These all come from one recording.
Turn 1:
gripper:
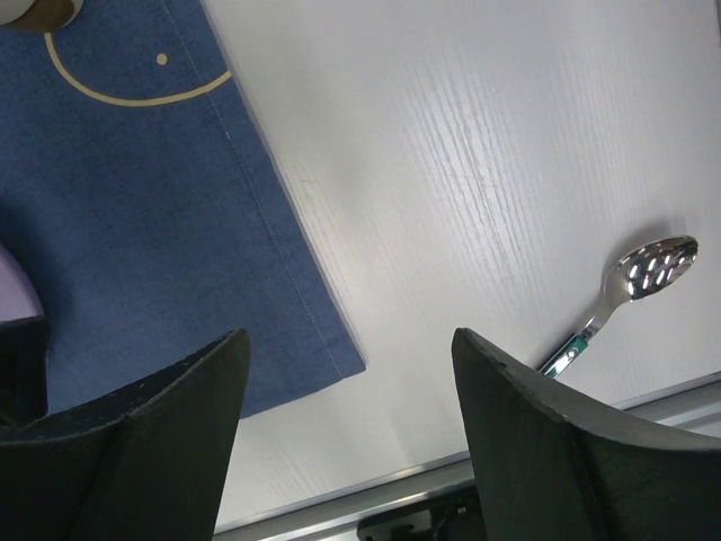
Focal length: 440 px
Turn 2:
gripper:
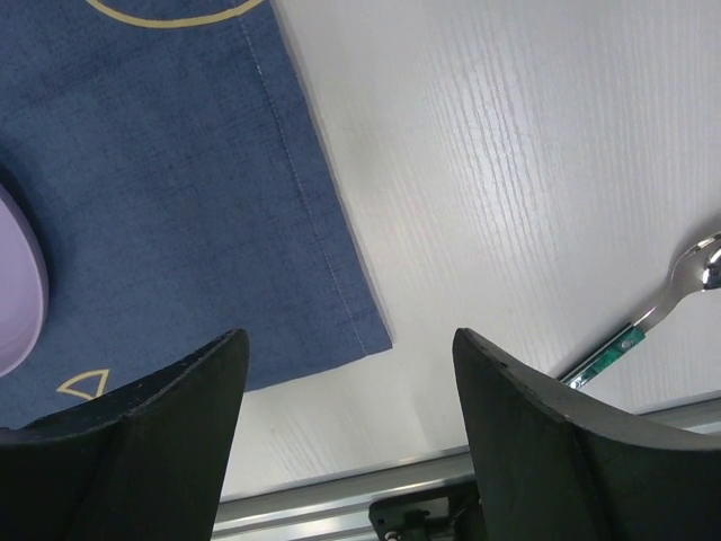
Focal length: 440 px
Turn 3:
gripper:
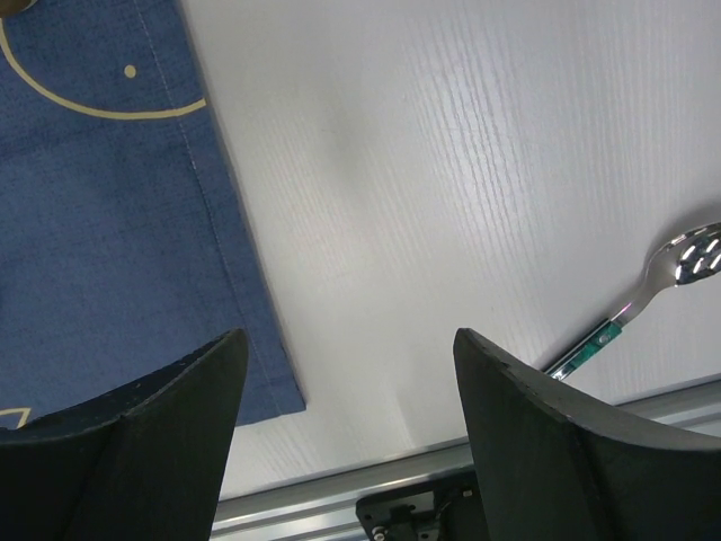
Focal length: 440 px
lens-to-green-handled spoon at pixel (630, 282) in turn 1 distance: 303 mm
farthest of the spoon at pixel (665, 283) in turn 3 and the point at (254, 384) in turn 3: The point at (254, 384) in turn 3
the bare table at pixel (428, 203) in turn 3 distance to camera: 273 mm
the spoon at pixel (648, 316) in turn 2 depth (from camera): 291 mm
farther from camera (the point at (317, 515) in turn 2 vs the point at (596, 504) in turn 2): The point at (317, 515) in turn 2
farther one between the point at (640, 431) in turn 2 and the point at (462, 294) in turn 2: The point at (462, 294) in turn 2
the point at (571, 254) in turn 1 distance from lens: 312 mm
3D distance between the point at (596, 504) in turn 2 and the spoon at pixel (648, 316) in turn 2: 279 mm
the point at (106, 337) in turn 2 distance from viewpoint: 325 mm
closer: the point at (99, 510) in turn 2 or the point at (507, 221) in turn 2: The point at (99, 510) in turn 2
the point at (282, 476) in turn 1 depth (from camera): 390 mm
